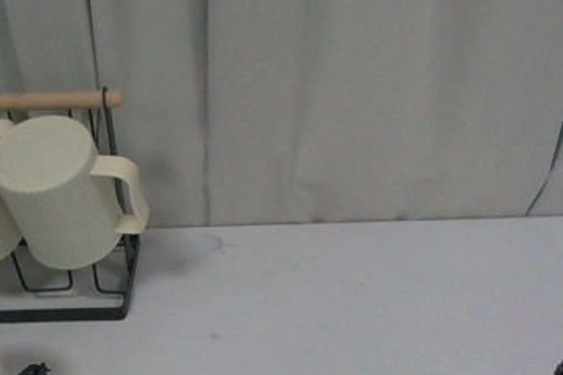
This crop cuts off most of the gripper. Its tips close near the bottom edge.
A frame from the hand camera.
the cup at column 52, row 178 offset left or right of the jaws - 0.130m to the left
the cup at column 52, row 178 depth estimate - 0.427m
